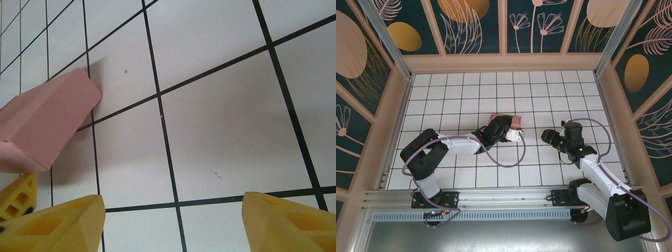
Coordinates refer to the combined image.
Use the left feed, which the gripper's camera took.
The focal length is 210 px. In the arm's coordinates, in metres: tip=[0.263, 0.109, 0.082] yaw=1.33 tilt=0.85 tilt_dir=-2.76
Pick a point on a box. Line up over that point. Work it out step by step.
Box: pixel (46, 123)
Spot straight below the gripper: (227, 190)
Error right in the picture: about -0.141 m
Error up in the picture: about 0.059 m
Picture right, in the arm's axes = (cos(yaw), sin(yaw)) = (cos(1.33), sin(1.33)) = (0.238, 0.971)
Picture up, in the arm's axes = (-sin(yaw), cos(yaw)) = (-0.971, 0.238)
Move = error right * picture right + error up * picture up = -0.141 * (0.238, 0.971) + 0.059 * (-0.971, 0.238) = (-0.091, -0.123) m
Target = tip + move = (0.263, 0.109) + (-0.091, -0.123) = (0.172, -0.014) m
Length of the move = sqrt((-0.091)^2 + (-0.123)^2) = 0.153 m
Lined up already (within 0.02 m)? 0.153 >= 0.02, so no
